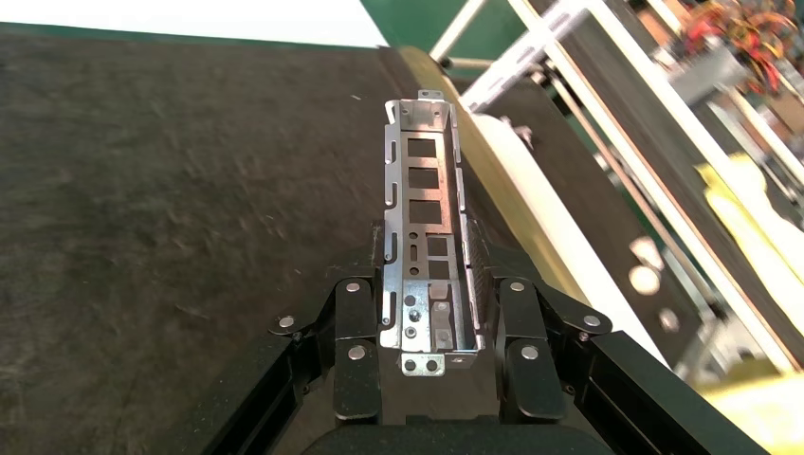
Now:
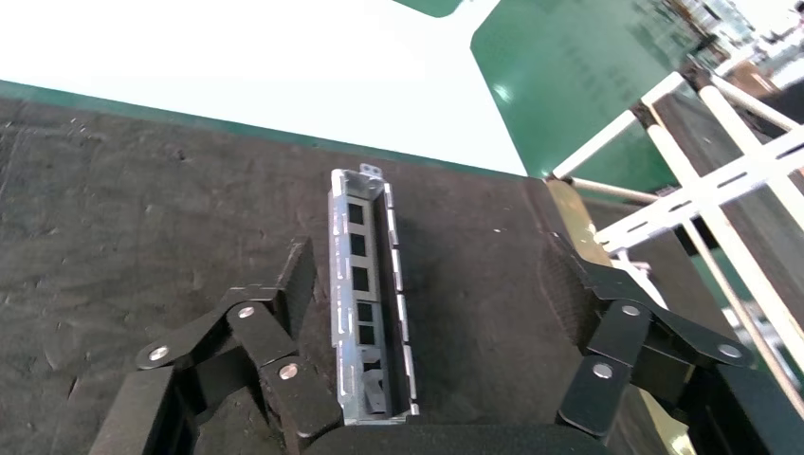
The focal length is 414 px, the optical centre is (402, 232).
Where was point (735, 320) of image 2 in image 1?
[604, 164]
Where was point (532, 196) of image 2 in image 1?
[387, 64]
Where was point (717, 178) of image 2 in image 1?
[549, 18]
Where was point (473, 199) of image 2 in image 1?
[329, 73]
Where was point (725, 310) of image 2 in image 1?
[596, 156]
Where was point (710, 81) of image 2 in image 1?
out of view
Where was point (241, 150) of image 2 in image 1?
[70, 51]
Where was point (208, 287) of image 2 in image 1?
[79, 180]
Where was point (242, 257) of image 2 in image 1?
[105, 150]
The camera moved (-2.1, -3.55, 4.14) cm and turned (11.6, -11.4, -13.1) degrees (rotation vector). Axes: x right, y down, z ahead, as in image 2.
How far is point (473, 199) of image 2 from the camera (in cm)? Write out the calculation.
In image 1: (329, 73)
Lens distortion: small
Corrected for the turn = (329, 73) rotated by (-11.6, 11.4, 13.1) degrees = (440, 161)
Shift in y = 161 - 199 = -38 px
Pixels from centre = 161 - 232 = -71 px
Depth = (focal length × move down - pixels from centre × move ahead) / shift = (414 × (-3.55) - (-71) × 4.14) / (-38) = (-1469.7 - (-293.94)) / (-38) = -1175.76 / (-38) = 30.9 cm
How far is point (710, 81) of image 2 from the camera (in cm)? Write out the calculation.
In image 1: out of view, so can't triangulate
Estimated depth ≈ 82.1 cm
